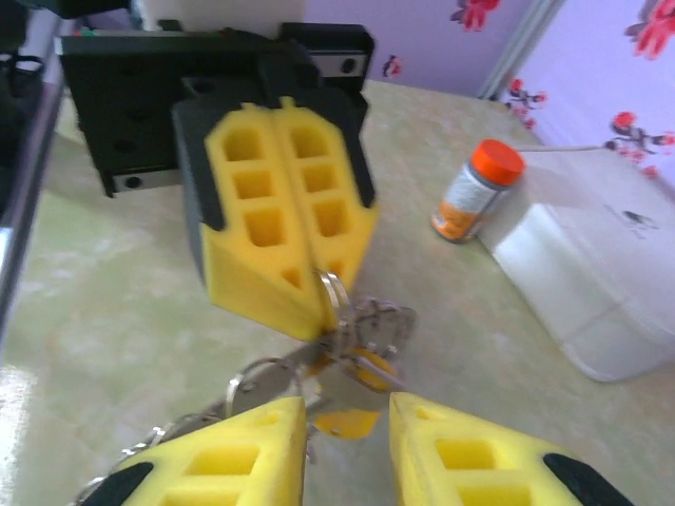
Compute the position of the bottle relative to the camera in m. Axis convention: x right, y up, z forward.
(0.149, 0.084, 0.391)

